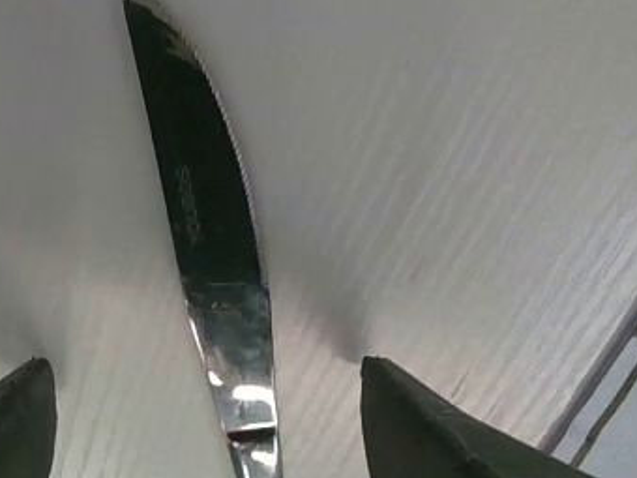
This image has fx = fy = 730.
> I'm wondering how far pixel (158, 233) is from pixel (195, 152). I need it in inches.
0.7 inches
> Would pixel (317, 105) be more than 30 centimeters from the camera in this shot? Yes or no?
no
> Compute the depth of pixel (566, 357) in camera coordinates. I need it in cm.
16.6 centimeters
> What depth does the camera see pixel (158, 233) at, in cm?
13.6 centimeters
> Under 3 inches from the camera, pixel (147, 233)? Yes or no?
no
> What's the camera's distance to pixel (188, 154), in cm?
12.9 centimeters
